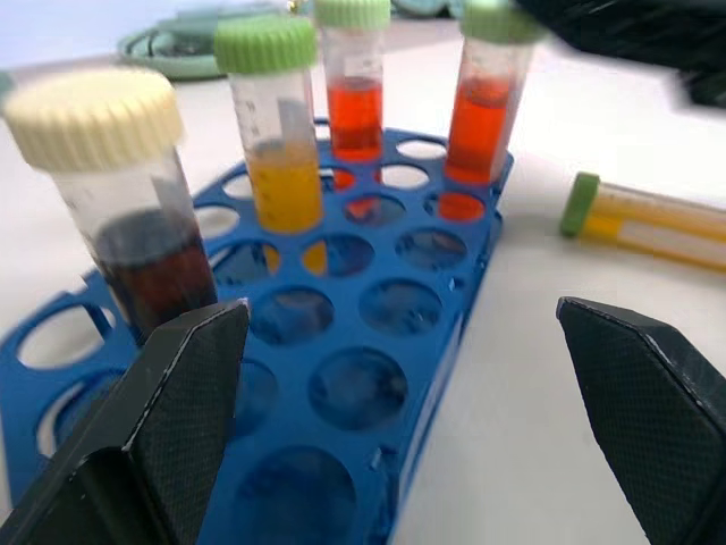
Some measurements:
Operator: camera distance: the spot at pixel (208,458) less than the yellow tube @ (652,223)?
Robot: Yes
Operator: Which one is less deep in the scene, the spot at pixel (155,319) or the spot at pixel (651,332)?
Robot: The spot at pixel (651,332)
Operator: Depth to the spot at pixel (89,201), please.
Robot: 9.8 centimeters
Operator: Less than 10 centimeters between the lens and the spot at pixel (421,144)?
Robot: No
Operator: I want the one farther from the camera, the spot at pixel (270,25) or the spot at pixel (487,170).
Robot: The spot at pixel (487,170)
